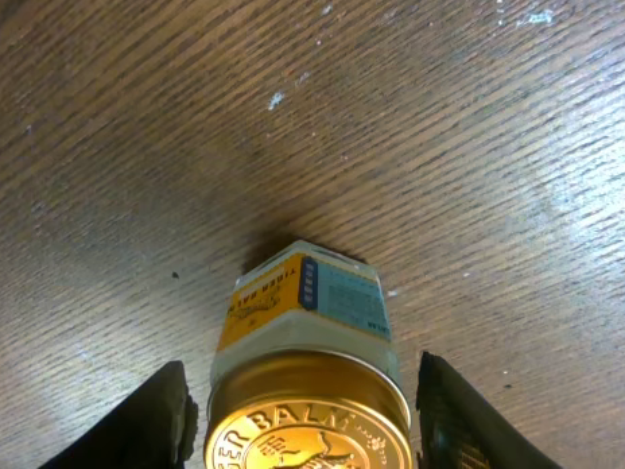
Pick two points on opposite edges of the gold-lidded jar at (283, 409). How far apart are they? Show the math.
True size ≈ 3.6 cm
Edges: (209, 409), (408, 409)
Size in pixels = 408 - 209 = 199 px
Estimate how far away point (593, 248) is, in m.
0.112
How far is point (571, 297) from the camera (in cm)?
11.9
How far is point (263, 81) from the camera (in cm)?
9.9
